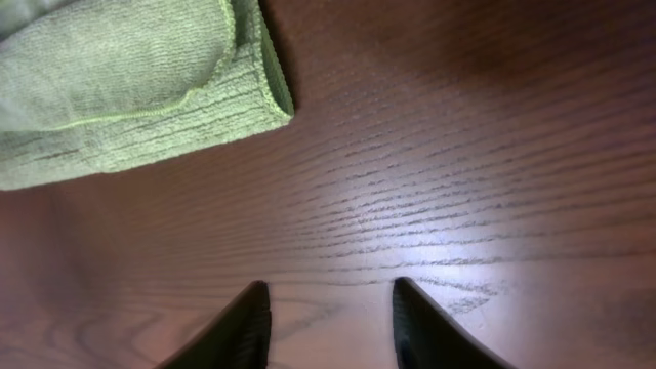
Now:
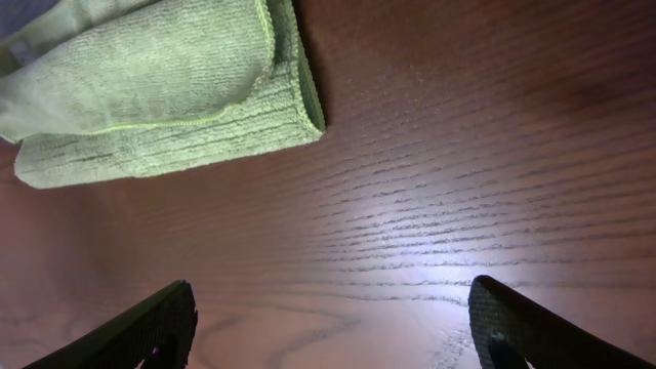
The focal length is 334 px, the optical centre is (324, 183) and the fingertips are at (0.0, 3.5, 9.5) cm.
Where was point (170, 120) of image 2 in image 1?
[134, 111]
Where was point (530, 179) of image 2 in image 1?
[499, 154]
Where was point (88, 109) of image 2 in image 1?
[49, 103]
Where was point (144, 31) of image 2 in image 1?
[98, 16]
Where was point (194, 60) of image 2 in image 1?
[154, 46]
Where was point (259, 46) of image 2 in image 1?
[220, 28]
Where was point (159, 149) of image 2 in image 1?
[126, 141]
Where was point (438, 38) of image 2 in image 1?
[402, 12]
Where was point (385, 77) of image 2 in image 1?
[351, 56]
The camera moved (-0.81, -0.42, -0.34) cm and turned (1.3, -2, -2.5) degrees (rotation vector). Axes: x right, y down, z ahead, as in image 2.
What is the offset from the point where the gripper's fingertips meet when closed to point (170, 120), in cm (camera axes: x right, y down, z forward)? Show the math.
Match in image 1: (134, 111)
Lens distortion: small
Corrected for the turn = (134, 111) rotated by (-1.3, 2, 2.5) degrees = (153, 112)
Shift in x = 153 - 170 = -17 px
Pixels from centre = 153 - 324 = -171 px
Depth = (focal length * move right - pixels from centre * move ahead) / shift = (334 * (-0.81) - (-171) * (-0.34)) / (-17) = (-270.54 - 58.14) / (-17) = -328.68 / (-17) = 19.3 cm
Right of the camera ~ -9.1 cm
Down from the camera ~ -3.6 cm
From the fingertips = (right, down, depth) - fingertips = (-9.1, -3.6, 19.3) - (0.0, 3.5, 9.5) = (-9.1, -7.1, 9.8) cm
Between the fingers? no
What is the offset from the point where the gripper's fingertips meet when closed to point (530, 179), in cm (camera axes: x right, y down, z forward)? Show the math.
Match in image 1: (499, 154)
Lens distortion: small
Corrected for the turn = (499, 154) rotated by (-1.3, 2, 2.5) degrees = (515, 169)
Shift in x = 515 - 530 = -15 px
Pixels from centre = 515 - 324 = 191 px
Depth = (focal length * move right - pixels from centre * move ahead) / shift = (334 * (-0.81) - 191 * (-0.34)) / (-15) = (-270.54 - (-64.94)) / (-15) = -205.6 / (-15) = 13.7 cm
Right of the camera = (x - centre x) * depth / focal length = (530 - 324) * 13.7 / 334 = 8.4 cm
Down from the camera = (y - centre y) * depth / focal length = (179 - 183) * 13.7 / 334 = -0.2 cm
From the fingertips = (right, down, depth) - fingertips = (8.4, -0.2, 13.7) - (0.0, 3.5, 9.5) = (8.4, -3.7, 4.2) cm
Between the fingers? no
